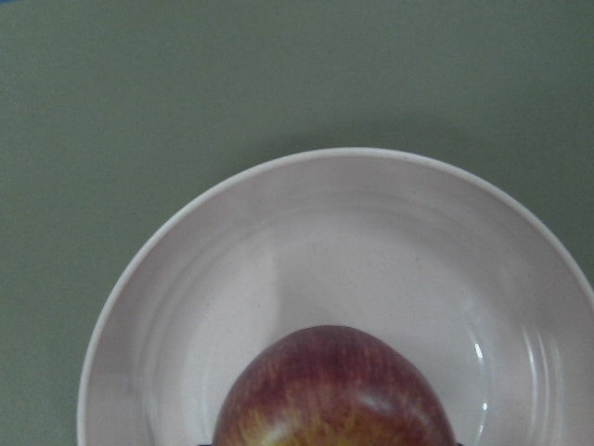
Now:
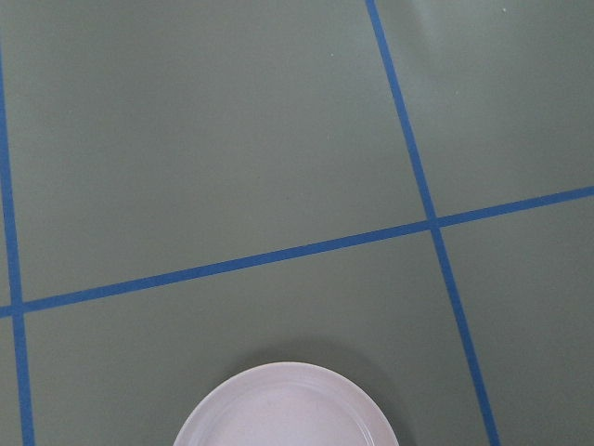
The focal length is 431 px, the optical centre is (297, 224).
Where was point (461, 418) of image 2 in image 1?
out of view
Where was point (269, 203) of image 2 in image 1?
out of view
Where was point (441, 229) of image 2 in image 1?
out of view
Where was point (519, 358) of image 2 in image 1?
out of view
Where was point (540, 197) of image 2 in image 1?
out of view
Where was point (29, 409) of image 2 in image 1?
out of view
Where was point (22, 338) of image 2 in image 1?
out of view
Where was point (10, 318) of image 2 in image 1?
out of view
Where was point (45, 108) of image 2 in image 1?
out of view
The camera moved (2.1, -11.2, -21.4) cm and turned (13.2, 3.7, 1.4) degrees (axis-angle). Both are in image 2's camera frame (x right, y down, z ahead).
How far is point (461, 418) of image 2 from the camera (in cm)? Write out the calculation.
Match in image 1: out of view, so can't triangulate
Depth by eye ≈ 40.1 cm
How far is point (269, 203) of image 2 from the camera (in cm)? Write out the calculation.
Match in image 1: out of view, so can't triangulate
Depth by eye ≈ 43.2 cm
